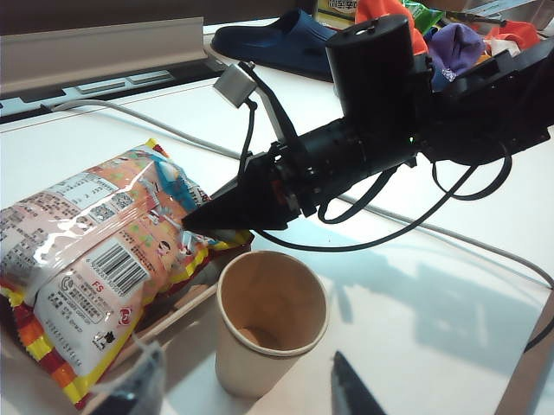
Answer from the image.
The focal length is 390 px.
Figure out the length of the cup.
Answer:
Roughly 3.9 in.
